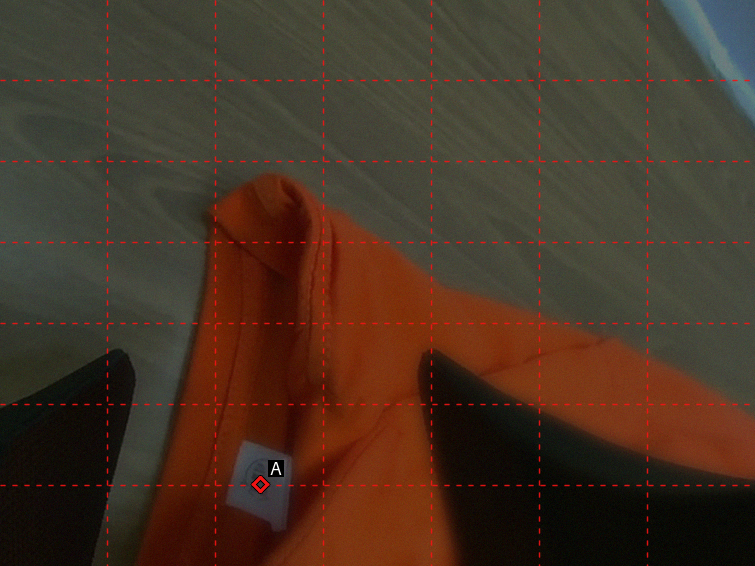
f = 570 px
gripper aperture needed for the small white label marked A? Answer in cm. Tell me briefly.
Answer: Close to 2.4 cm.
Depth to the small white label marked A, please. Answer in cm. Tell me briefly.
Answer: About 21.8 cm from the camera.
